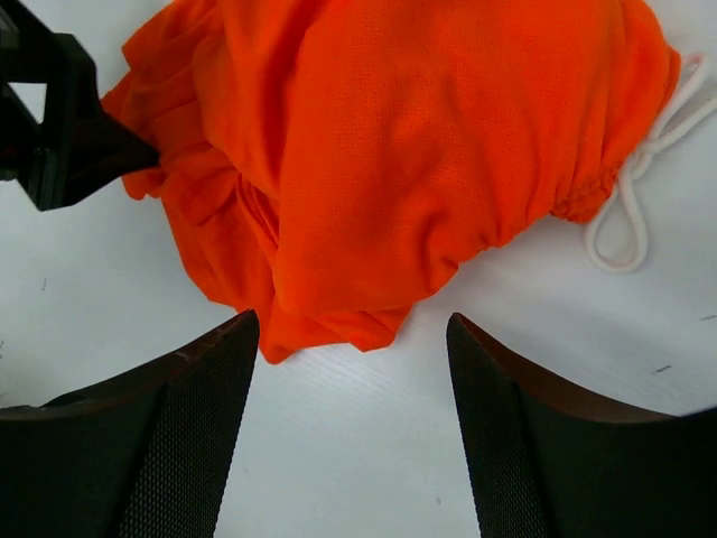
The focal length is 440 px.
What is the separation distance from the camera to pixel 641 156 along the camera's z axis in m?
0.241

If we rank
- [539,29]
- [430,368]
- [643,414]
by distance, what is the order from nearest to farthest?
[643,414], [539,29], [430,368]

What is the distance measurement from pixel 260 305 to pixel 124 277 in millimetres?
138

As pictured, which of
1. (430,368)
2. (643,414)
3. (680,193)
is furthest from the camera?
(430,368)

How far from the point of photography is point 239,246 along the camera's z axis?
312mm

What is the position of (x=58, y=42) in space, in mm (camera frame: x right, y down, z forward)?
(-141, -102, 199)

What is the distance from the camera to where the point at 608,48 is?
0.615 ft

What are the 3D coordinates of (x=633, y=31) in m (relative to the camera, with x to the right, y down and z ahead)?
(0.116, -0.103, 0.191)

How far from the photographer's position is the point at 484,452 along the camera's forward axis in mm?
101

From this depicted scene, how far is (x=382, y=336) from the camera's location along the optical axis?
0.903 feet

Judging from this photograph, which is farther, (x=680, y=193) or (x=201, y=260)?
(x=201, y=260)

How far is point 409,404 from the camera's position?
29.6cm

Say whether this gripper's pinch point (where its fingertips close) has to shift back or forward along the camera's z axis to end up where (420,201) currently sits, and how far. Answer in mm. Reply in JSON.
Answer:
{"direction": "forward", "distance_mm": 59}

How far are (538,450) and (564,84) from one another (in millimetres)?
171

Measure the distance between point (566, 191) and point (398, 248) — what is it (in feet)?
0.272

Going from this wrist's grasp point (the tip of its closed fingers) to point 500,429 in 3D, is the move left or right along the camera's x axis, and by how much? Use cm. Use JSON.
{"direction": "right", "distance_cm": 3.2}

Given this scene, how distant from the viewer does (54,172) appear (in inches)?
9.08

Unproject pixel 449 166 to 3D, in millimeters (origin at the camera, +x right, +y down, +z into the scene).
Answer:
(38, -46, 203)

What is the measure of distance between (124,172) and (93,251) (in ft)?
0.400

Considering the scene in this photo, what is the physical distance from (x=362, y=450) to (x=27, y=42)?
11.78 inches

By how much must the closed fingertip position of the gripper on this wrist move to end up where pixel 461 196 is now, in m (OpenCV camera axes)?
(0.049, -0.052, 0.057)

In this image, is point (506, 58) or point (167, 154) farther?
point (167, 154)

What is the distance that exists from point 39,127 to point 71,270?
0.187m

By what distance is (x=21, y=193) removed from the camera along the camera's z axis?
387mm

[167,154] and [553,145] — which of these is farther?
[167,154]

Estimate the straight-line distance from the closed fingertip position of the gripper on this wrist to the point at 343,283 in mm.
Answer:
69

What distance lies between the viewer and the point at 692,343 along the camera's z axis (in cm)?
24.2
